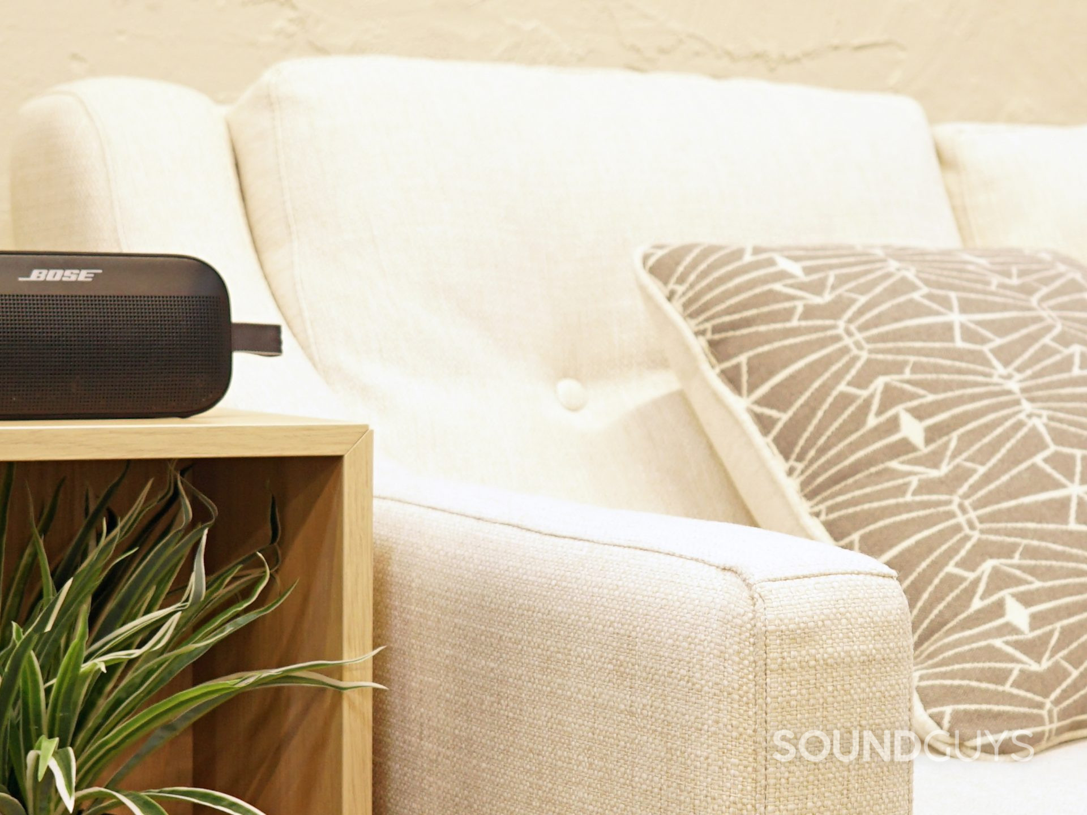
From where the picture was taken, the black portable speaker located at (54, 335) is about 1.1 meters away.
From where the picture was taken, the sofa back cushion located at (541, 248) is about 1.5 meters away.
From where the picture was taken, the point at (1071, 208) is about 1.7 meters away.
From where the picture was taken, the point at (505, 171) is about 1.5 meters away.
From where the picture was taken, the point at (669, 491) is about 1.5 meters away.
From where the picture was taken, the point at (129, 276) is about 1.1 meters away.
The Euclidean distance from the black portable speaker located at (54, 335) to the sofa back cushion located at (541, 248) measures 0.5 meters.
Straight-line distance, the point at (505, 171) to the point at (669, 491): 0.3 meters.
